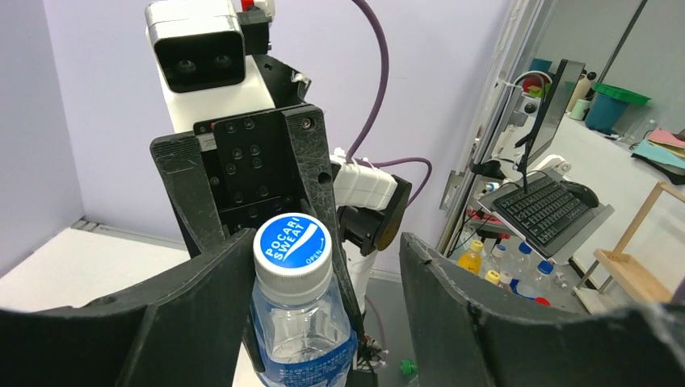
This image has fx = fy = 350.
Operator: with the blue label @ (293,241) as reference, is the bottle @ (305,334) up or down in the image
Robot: down
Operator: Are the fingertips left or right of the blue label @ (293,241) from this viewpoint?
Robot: right
